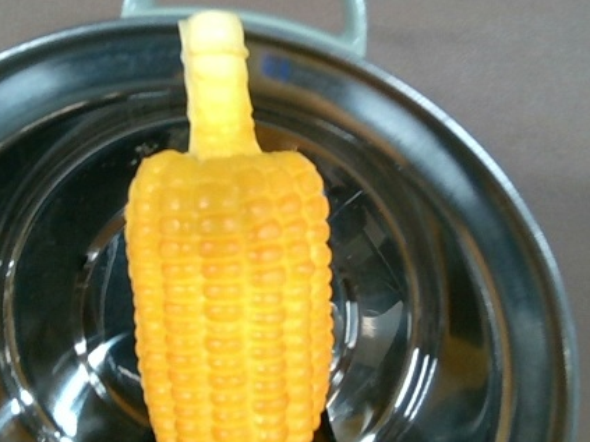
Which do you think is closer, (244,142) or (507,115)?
(244,142)

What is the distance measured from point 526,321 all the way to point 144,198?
123 mm

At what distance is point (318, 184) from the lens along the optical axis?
4.76 inches

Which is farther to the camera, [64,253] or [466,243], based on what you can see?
[64,253]

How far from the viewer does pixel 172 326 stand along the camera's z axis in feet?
0.374

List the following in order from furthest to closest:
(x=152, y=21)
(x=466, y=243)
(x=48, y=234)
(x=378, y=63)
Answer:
1. (x=378, y=63)
2. (x=48, y=234)
3. (x=466, y=243)
4. (x=152, y=21)

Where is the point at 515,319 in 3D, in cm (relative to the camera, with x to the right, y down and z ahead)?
(6.9, 3.1, 17.0)

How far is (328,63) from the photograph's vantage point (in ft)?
0.484

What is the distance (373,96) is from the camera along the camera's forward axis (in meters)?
0.152

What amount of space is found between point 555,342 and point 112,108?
0.507 feet

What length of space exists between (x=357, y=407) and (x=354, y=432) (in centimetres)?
1.1

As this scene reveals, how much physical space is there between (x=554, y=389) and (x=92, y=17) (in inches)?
10.30

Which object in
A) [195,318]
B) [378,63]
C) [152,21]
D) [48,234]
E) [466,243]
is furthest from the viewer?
[378,63]

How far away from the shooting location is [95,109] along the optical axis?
162 millimetres

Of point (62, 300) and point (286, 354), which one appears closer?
point (286, 354)

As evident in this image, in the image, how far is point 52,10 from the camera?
0.269 meters

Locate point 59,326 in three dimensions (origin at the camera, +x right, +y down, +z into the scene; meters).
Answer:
(-0.109, 0.049, 0.246)

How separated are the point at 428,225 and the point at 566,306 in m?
0.052

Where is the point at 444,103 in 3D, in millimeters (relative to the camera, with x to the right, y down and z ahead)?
(77, -61, 282)

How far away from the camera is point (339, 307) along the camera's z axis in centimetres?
24.9

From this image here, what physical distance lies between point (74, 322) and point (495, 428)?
0.611 feet

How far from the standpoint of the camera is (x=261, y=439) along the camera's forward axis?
12.0 centimetres

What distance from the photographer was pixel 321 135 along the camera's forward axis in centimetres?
17.8
